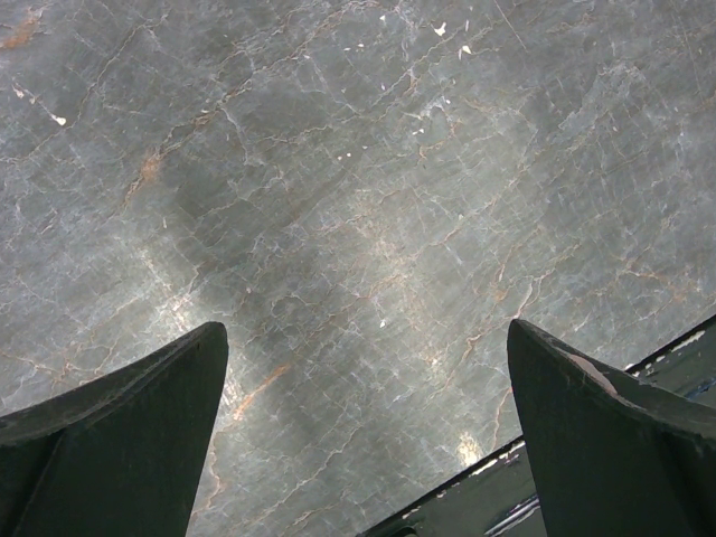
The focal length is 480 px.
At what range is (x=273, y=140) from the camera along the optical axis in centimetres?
33.8

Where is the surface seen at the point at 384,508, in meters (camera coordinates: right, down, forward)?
(0.023, 0.204, 0.408)

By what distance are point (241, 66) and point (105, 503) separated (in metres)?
0.300

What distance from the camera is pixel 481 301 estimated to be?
40.6cm

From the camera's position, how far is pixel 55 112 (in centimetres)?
29.9

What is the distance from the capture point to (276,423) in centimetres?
36.9

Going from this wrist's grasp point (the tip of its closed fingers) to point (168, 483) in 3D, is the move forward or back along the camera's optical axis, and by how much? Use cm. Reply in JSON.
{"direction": "back", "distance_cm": 4.1}

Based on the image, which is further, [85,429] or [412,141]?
[412,141]

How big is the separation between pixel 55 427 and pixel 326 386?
31.0 centimetres

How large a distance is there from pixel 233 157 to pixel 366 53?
4.79 inches

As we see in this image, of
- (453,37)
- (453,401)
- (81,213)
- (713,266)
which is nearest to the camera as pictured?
(81,213)

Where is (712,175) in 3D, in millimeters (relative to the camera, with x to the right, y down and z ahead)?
(348, -92, 460)

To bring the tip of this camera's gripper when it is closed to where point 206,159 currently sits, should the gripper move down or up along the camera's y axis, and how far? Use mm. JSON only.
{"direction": "up", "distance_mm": 92}

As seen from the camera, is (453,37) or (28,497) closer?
(28,497)

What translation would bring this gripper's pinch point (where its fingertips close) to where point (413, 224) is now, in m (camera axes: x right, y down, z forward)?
(0.041, -0.054, 0.228)

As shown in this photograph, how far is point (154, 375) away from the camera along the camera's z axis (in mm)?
103

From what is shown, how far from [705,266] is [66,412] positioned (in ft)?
1.844

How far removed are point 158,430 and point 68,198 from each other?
26.0cm

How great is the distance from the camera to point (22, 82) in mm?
292

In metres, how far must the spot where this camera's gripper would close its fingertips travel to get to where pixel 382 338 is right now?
0.239

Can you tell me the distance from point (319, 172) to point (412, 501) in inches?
11.36

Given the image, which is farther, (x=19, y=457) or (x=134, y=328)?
(x=134, y=328)

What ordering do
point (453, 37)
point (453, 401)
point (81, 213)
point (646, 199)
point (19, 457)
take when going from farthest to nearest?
1. point (646, 199)
2. point (453, 401)
3. point (453, 37)
4. point (81, 213)
5. point (19, 457)

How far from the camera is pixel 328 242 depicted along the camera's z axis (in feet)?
1.182

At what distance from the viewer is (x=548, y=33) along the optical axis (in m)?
0.387

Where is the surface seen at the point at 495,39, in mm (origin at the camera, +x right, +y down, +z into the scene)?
(108, -179, 374)

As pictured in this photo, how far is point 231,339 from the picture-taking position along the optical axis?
0.350 metres
